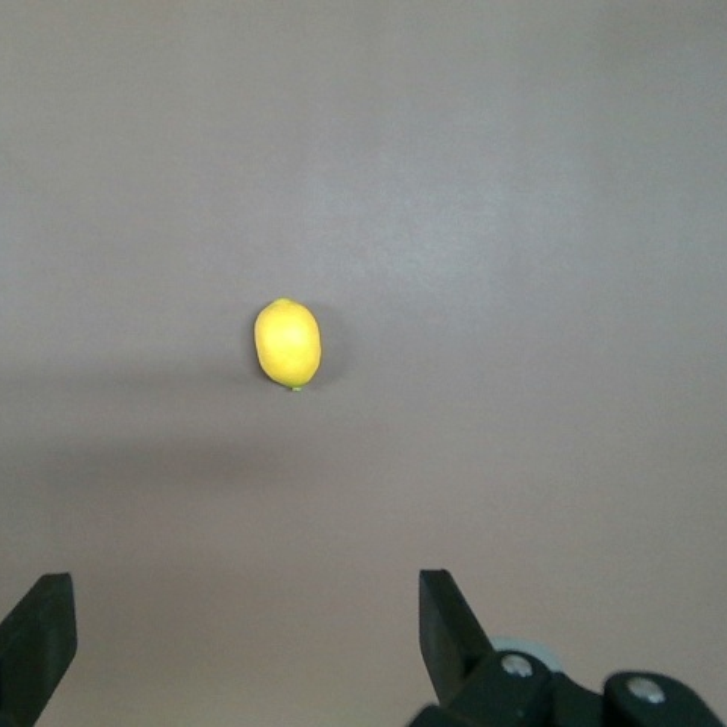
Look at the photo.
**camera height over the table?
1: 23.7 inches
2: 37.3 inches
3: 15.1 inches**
1: 23.7 inches

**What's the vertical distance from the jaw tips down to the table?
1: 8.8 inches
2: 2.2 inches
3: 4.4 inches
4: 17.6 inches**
4: 17.6 inches

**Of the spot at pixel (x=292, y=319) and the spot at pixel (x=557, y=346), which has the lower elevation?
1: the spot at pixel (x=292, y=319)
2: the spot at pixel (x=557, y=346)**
2: the spot at pixel (x=557, y=346)

